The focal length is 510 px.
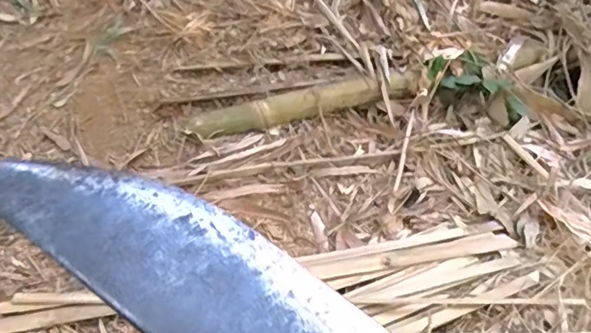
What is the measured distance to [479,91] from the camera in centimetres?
120.7

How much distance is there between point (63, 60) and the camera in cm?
116.7

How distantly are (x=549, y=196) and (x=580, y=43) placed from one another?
457 mm

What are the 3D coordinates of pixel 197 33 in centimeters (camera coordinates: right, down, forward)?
(-22.3, -30.2, 115.5)

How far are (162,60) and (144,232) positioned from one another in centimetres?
105.9

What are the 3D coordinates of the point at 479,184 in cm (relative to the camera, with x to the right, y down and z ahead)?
(39.6, 3.9, 109.0)

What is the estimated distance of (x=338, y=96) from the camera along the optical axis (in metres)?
1.152

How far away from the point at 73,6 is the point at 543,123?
117.4cm

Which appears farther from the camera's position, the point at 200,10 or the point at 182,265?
the point at 200,10

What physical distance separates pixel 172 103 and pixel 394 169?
493 mm

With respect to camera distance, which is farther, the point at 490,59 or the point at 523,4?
the point at 523,4

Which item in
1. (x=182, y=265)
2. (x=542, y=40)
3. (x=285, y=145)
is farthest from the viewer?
(x=542, y=40)

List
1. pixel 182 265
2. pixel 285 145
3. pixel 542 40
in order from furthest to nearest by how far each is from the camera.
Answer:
pixel 542 40 > pixel 285 145 > pixel 182 265

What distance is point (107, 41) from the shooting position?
1141 mm

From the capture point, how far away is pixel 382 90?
3.792 ft

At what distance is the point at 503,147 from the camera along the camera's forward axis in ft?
3.836

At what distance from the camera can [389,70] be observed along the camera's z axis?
3.823ft

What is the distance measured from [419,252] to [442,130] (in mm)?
352

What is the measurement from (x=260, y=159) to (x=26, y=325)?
20.53 inches

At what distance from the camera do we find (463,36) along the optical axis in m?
1.240

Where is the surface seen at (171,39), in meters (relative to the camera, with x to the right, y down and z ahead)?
(-0.276, -0.282, 1.131)

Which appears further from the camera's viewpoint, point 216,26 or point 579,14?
point 579,14

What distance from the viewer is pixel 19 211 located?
4.53 inches
